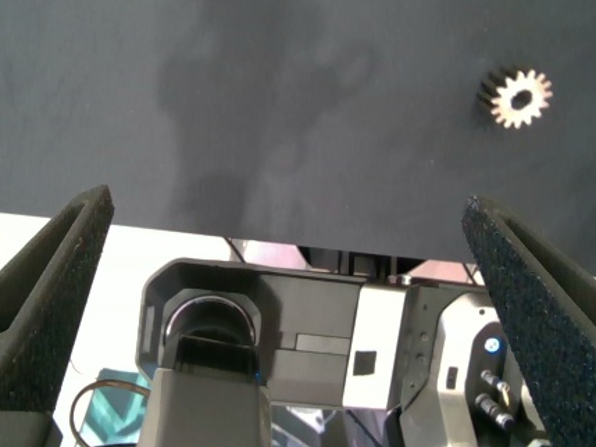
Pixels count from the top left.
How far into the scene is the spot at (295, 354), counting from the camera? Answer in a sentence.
From the lens, the spot at (295, 354) is about 49.9 cm away.
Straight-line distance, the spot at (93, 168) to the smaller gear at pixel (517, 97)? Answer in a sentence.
In the real scene, the spot at (93, 168) and the smaller gear at pixel (517, 97) are separated by 33.4 cm, point to point.
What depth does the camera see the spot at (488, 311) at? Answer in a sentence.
From the lens, the spot at (488, 311) is about 54.4 cm away.
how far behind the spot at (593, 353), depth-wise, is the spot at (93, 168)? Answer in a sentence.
The distance from the camera to the spot at (93, 168) minus the distance to the spot at (593, 353) comes out to 27.5 cm.
